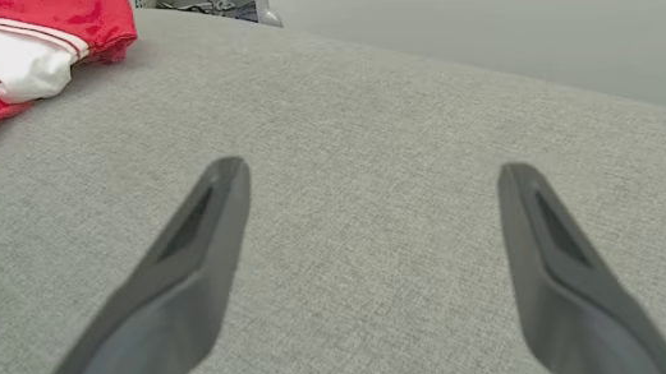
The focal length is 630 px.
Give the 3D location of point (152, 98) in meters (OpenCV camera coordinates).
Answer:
(-0.122, -0.060, 0.426)

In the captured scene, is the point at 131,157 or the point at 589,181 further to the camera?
the point at 131,157

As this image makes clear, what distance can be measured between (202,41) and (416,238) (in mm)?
303

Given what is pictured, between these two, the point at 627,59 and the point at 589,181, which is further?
the point at 627,59

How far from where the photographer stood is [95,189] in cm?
34.6

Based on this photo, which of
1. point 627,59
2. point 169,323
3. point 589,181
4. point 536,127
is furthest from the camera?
point 627,59

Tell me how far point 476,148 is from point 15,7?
0.339 m

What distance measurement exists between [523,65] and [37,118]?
0.481m

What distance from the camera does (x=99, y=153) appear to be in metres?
0.374

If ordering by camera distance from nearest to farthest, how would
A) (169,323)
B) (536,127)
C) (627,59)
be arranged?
(169,323)
(536,127)
(627,59)

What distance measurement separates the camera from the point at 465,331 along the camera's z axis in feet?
0.802

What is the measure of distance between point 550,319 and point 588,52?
0.593 meters

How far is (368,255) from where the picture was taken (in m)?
0.282

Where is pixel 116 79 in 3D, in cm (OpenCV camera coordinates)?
(-15.8, -7.9, 45.7)

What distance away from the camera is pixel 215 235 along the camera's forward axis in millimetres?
92

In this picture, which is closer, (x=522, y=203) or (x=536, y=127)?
(x=522, y=203)

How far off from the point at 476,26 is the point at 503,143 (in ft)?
1.214

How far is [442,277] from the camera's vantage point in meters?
0.268

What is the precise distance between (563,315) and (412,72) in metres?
0.378

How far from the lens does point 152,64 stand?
0.476 meters

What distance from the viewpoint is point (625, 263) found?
26.5 cm

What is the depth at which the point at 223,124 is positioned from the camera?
38.6 centimetres

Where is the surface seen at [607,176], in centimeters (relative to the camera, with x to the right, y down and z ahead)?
(14.1, -0.5, 31.8)
